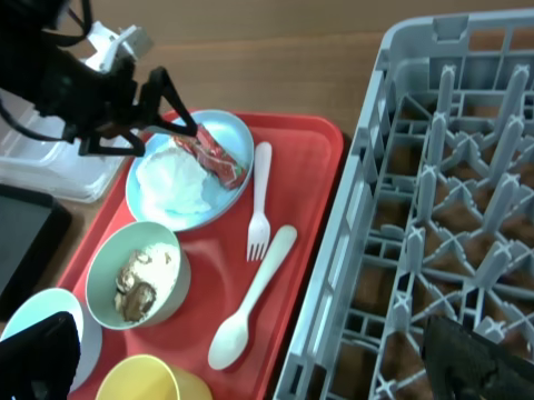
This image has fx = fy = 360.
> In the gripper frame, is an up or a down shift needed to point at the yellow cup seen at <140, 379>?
In the gripper frame, pointing straight at the yellow cup seen at <140, 379> requires the gripper to move down.
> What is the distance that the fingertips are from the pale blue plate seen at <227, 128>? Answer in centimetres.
Measured from the fingertips, the pale blue plate seen at <227, 128> is 40.5 cm away.
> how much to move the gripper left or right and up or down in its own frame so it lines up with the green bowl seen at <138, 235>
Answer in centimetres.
The alignment correction needed for the green bowl seen at <138, 235> in the tool frame is 13.1 cm to the left and 14.0 cm down.
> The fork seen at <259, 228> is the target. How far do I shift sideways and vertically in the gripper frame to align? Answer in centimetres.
To line the gripper up with the fork seen at <259, 228> in its own frame, it should move 0.9 cm to the right and 12.1 cm down.
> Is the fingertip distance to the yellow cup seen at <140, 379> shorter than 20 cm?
no
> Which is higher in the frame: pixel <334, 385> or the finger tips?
The finger tips are higher in the frame.
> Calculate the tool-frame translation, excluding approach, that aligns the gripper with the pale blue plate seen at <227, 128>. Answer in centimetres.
The alignment correction needed for the pale blue plate seen at <227, 128> in the tool frame is 3.3 cm to the left and 4.2 cm down.
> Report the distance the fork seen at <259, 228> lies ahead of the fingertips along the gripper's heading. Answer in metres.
The fork seen at <259, 228> lies ahead of the gripper tips, along the gripper axis, by 0.273 m.
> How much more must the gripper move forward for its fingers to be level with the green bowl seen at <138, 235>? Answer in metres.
To be level with the green bowl seen at <138, 235>, the gripper must still advance 0.290 m.
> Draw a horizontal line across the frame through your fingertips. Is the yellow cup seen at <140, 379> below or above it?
In the frame, the yellow cup seen at <140, 379> is below the fingertips.
